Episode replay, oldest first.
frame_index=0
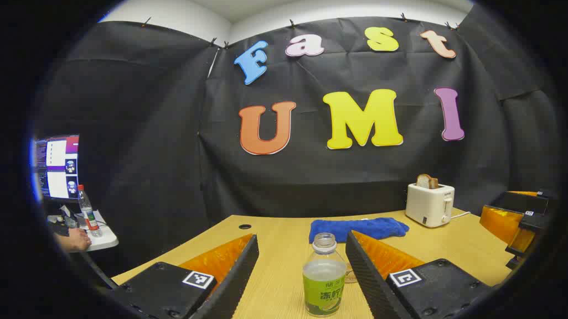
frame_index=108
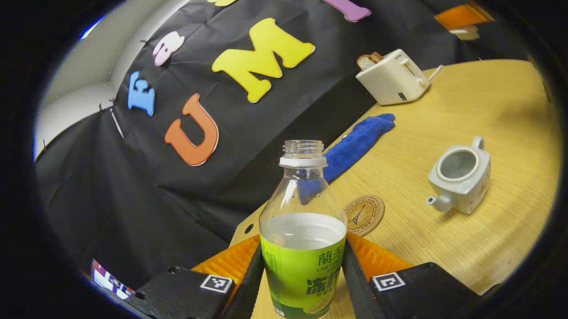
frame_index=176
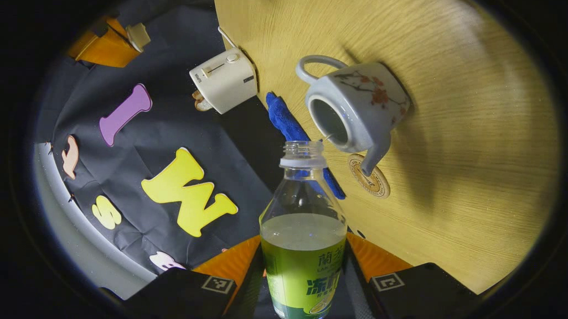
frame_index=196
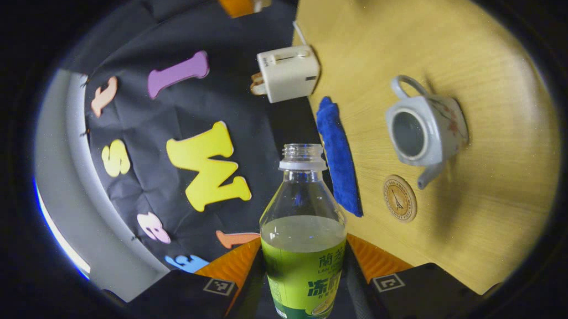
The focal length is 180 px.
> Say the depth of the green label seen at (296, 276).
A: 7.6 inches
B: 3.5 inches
B
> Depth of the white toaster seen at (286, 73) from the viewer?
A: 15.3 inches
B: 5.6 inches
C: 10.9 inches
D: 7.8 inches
A
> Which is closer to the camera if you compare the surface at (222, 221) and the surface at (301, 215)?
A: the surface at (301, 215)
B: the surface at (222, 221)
A
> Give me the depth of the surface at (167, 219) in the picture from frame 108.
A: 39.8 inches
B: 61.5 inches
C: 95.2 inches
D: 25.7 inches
D
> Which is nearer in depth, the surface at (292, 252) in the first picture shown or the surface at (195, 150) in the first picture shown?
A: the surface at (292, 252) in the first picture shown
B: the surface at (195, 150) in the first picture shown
A
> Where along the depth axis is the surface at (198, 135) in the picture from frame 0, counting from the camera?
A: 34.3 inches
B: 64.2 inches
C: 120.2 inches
A
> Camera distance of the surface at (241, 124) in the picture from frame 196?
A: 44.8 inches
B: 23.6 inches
B
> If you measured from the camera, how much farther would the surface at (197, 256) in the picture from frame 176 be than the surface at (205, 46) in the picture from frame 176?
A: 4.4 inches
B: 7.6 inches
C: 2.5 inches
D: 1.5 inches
B
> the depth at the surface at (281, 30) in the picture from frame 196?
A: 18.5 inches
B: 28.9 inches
A
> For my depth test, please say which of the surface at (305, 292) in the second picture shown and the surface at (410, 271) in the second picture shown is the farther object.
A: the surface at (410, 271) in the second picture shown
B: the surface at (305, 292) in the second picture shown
B
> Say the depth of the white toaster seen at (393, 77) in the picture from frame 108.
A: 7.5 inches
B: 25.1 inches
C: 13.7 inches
C
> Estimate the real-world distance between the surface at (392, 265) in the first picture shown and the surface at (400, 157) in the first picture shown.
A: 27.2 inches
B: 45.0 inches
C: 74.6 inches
A
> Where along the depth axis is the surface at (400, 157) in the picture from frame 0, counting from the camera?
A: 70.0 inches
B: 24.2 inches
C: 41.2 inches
B
